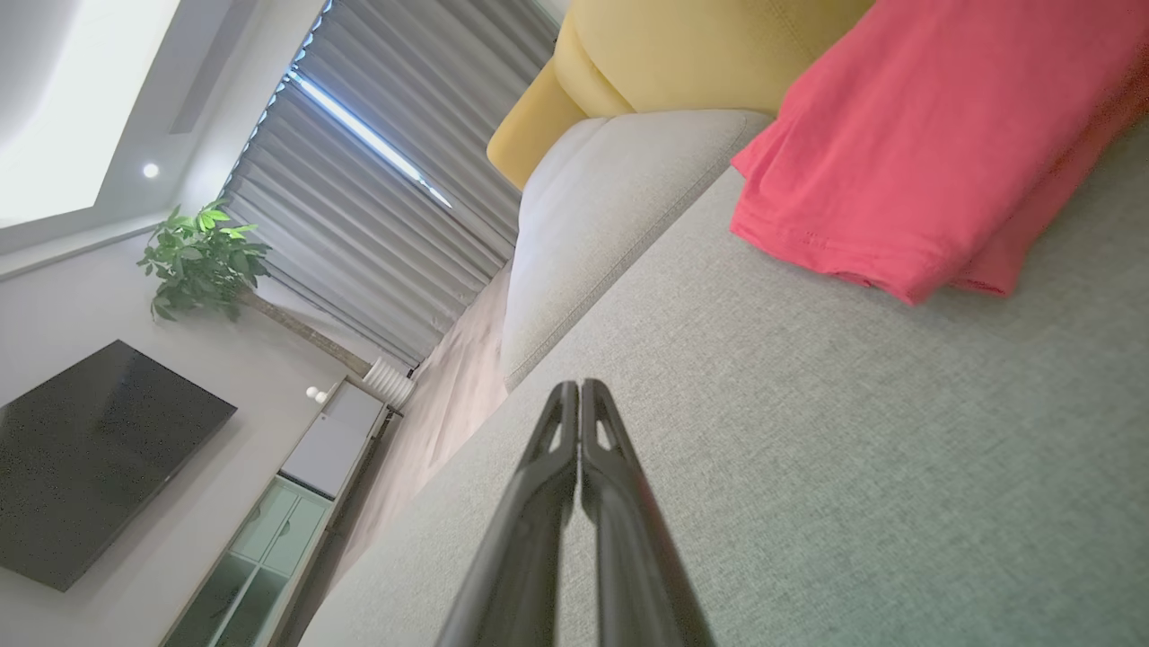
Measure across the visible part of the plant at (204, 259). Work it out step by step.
True span ≈ 70.1 cm
Opposite edges: (166, 318), (227, 227)
Span in the image = √((227 - 166)² + (318 - 227)²) = 110 px
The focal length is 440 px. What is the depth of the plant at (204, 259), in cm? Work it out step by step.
Depth = focal length × true span / span in the image = 440 × 70.1 / 110 = 280.4 cm
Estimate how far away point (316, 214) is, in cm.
347.5
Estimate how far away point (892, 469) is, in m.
0.142
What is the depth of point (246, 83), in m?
2.993
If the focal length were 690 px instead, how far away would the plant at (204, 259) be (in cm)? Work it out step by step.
Depth = focal length × true span / span in the image = 690 × 70.1 / 110 = 439.7 cm
